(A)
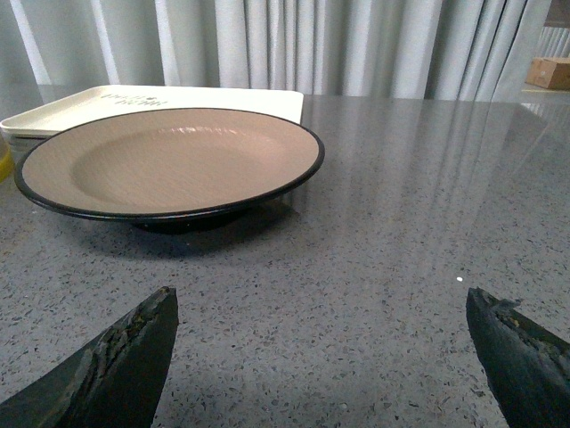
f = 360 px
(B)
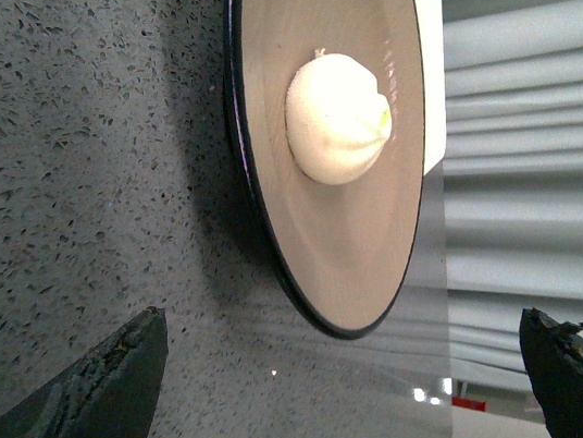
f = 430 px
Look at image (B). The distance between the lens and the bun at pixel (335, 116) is 174 millimeters.
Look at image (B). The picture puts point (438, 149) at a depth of 543 millimeters.
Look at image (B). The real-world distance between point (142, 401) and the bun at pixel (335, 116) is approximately 126 millimeters.
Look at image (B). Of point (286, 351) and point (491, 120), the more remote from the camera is point (491, 120).
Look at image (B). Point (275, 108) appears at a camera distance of 177 millimeters.
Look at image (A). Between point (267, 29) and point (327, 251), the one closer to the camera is point (327, 251).
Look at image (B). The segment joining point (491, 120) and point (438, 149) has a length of 116 millimeters.
